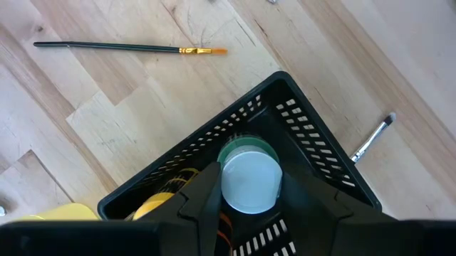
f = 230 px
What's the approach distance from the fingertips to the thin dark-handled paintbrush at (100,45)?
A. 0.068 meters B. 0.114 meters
B
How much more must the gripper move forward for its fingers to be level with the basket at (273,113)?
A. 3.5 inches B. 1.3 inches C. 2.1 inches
A
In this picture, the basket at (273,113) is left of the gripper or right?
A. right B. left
A
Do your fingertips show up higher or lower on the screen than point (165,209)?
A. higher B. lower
A
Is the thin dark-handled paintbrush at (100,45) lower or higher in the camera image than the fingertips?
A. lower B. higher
B
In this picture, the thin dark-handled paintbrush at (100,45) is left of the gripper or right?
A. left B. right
A
